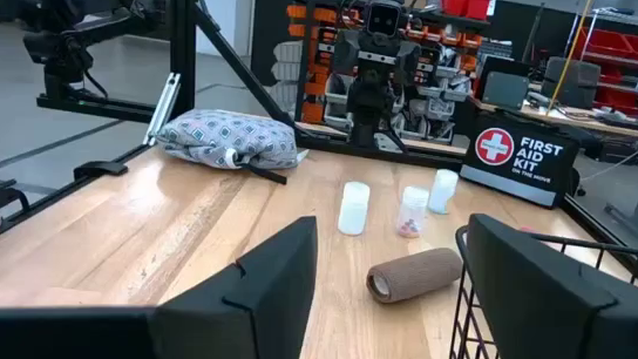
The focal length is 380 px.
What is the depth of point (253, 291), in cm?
6.3
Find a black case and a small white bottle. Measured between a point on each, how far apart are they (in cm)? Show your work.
Black case: pixel (521, 167), depth ≈ 65.6 cm
Small white bottle: pixel (412, 217), depth ≈ 48.9 cm
Gap across the image ≈ 22.4 cm
Depth gap = 65.6 − 48.9 = 16.7 cm
Straight-line distance = √(gap across the image² + depth gap²) = √(22.4² + 16.7²) = 27.9 cm
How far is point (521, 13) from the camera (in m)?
4.593
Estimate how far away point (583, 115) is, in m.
2.359
